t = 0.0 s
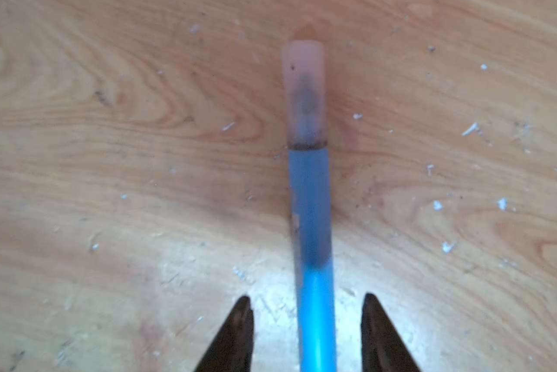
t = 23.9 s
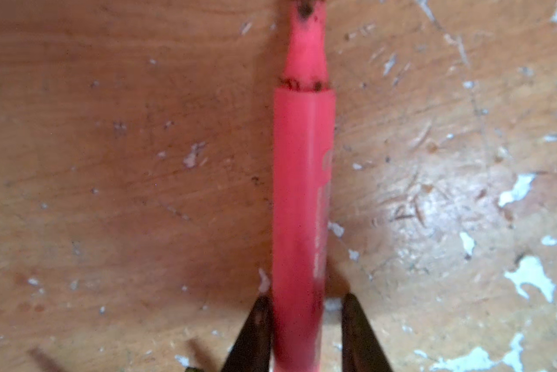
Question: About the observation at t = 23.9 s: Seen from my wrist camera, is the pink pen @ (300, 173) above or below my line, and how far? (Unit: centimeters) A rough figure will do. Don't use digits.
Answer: Up five centimetres

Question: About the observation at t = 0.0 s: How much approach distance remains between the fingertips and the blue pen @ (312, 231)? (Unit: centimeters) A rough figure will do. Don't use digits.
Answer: Two centimetres

